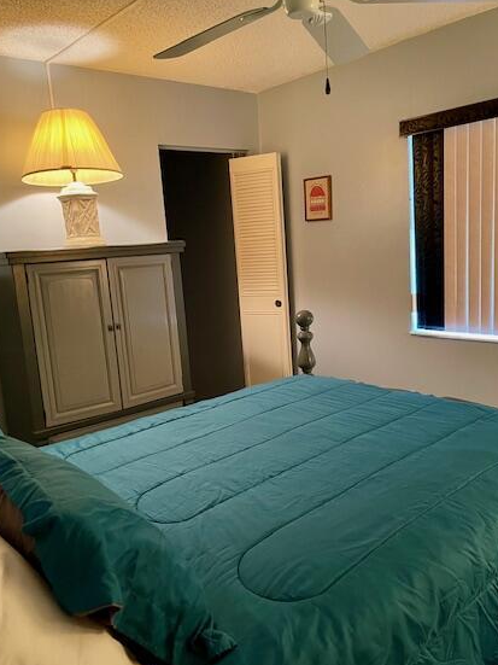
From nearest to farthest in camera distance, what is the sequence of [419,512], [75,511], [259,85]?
[75,511] → [419,512] → [259,85]

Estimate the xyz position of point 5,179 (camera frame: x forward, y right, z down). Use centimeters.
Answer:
(316, -143, -90)

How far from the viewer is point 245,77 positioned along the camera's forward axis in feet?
12.7

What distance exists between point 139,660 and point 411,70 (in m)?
3.49

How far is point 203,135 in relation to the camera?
403 centimetres

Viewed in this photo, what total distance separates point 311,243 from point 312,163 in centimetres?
59

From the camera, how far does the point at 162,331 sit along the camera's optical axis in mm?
3203

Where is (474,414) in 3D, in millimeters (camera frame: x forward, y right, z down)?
(2023, 852, 310)

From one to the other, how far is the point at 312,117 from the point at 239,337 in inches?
75.8

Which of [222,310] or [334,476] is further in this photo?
[222,310]

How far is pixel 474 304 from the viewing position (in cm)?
328

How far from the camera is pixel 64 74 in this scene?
3332 mm

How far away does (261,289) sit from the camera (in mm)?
4326

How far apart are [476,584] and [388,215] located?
9.15ft

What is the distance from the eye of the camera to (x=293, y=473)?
63.3 inches

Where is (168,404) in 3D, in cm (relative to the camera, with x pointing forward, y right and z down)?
(326, -49, 44)

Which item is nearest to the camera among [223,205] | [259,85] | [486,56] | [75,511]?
[75,511]

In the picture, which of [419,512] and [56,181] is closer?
[419,512]

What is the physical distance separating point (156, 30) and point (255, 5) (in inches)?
22.5

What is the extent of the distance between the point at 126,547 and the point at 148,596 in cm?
9

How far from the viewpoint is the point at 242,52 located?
3.34 metres

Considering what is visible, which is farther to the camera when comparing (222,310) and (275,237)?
(222,310)

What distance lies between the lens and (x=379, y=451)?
1.72m
